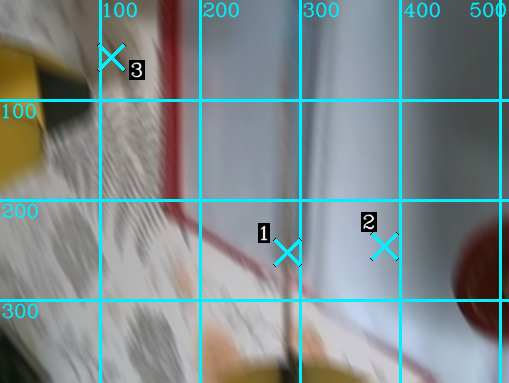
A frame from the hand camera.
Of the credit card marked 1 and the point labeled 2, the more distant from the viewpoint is the credit card marked 1.
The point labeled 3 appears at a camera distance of 274 millimetres.
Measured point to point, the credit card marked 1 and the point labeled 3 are 138 millimetres apart.
